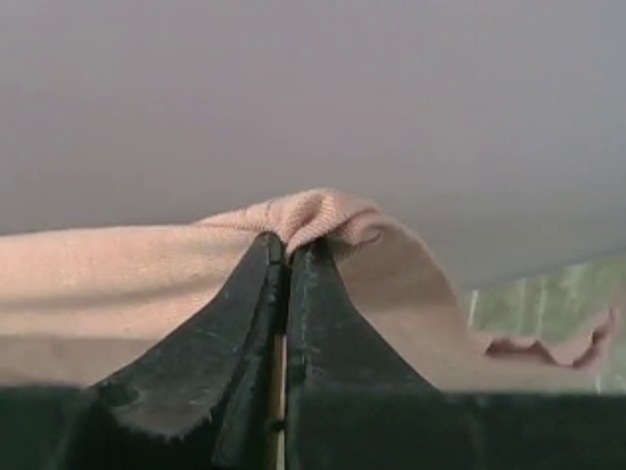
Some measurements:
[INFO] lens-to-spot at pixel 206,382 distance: 8.0 centimetres
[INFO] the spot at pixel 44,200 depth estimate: 61.5 centimetres
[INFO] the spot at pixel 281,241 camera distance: 13.8 centimetres
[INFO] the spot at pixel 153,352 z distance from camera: 9.1 centimetres
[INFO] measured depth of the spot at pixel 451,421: 3.4 centimetres
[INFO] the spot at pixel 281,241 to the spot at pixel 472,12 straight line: 37.0 centimetres
